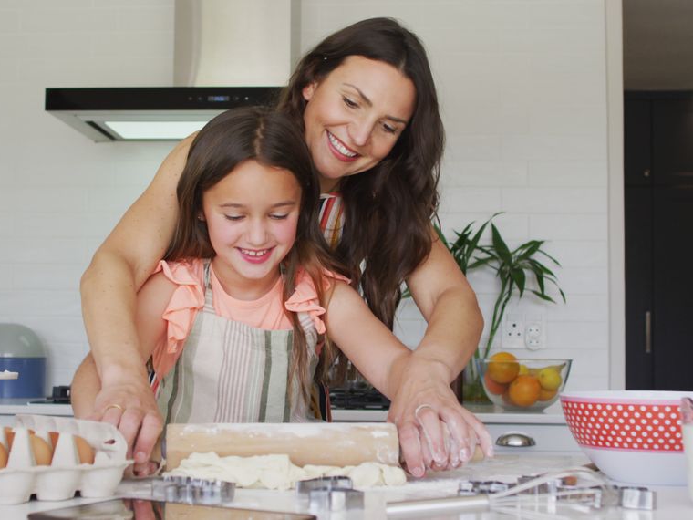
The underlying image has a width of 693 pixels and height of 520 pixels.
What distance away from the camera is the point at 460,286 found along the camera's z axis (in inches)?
64.3

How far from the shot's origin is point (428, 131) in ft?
5.48

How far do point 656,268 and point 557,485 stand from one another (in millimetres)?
4604

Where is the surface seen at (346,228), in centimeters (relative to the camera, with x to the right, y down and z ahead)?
(0, -5, 171)

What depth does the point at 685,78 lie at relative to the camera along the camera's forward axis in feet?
16.9

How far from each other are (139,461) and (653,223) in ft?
15.2

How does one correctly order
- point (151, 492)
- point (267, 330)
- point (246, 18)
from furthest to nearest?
1. point (246, 18)
2. point (267, 330)
3. point (151, 492)

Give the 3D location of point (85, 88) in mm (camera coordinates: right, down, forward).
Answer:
(-768, -506, 2920)

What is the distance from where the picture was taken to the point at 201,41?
9.98 ft

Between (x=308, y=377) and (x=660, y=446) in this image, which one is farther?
(x=308, y=377)

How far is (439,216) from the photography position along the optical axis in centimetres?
326

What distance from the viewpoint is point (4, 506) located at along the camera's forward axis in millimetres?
824

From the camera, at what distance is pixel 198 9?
10.1 ft

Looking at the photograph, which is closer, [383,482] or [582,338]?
[383,482]

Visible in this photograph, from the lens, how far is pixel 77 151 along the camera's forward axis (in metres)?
3.29

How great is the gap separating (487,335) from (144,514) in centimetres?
255

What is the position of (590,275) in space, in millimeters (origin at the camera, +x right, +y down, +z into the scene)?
(786, 52, 3286)

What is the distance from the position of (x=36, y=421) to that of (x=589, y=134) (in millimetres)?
2663

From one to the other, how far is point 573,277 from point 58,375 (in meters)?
1.70

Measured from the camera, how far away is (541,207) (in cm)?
330

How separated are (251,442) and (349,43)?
806 mm

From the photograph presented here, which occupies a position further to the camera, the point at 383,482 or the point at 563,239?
the point at 563,239

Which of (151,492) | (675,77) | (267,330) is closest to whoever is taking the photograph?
(151,492)
